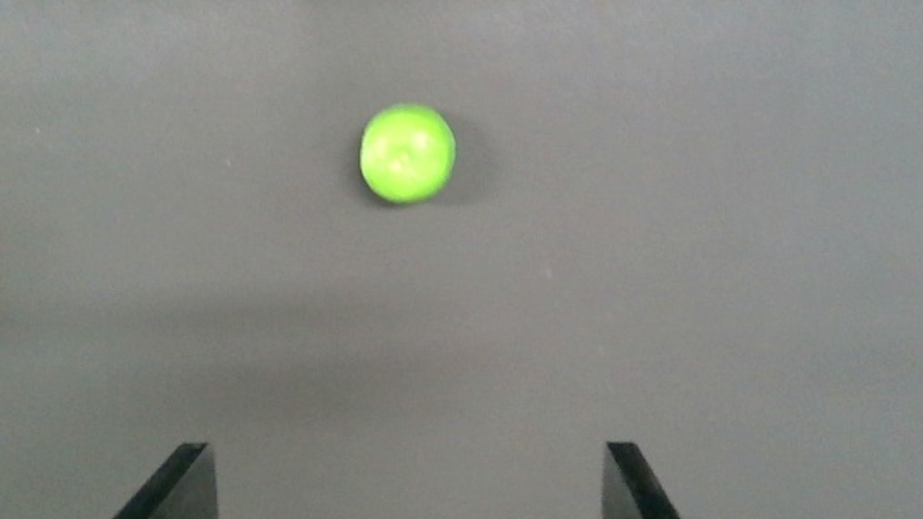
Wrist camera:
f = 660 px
What's the grasp width for the green ball at <406, 152>? (Unit: centimetres) Return JSON.

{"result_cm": 7.0}

Estimate the distance between the camera and the green ball at <406, 152>. (Unit: centimetres) Return JSON.

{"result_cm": 47.5}

